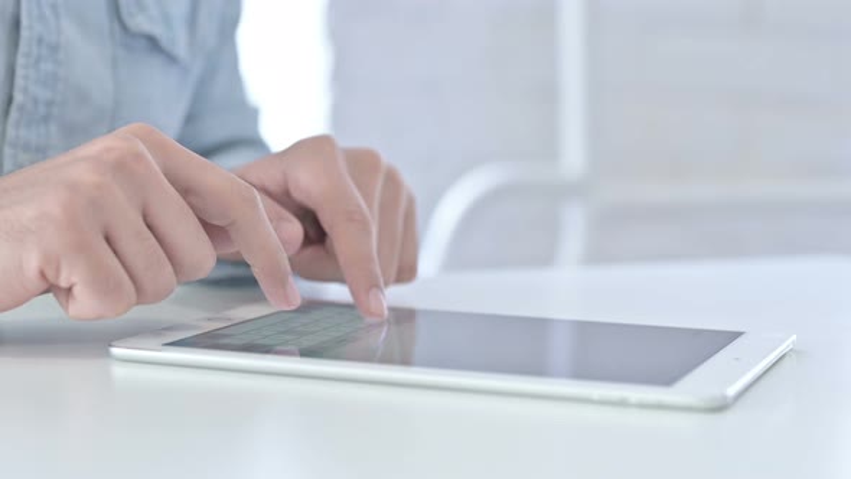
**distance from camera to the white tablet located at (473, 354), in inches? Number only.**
26.2

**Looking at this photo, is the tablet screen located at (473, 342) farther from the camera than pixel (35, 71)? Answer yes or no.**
no

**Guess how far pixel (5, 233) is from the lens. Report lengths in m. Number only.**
0.695

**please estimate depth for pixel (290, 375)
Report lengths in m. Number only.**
0.645

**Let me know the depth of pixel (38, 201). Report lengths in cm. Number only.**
68.2

